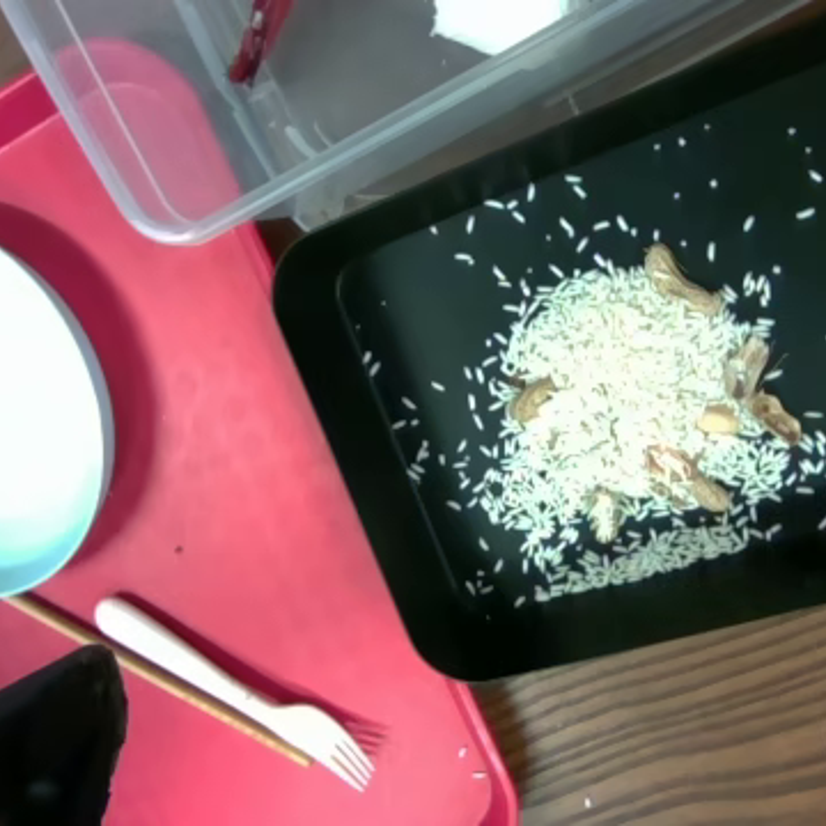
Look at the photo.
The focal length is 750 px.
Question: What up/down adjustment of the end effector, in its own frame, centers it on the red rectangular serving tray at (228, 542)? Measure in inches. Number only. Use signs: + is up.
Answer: -5.1

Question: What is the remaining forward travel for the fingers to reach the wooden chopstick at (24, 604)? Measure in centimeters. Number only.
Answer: 22.7

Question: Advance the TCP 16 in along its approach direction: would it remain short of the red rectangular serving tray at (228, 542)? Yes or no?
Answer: no

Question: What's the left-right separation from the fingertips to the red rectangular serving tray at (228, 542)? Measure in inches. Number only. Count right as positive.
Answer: -4.7

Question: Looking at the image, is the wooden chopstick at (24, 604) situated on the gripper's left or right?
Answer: left

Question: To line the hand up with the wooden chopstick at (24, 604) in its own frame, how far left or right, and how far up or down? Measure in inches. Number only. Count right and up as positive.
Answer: -9.2, -6.8

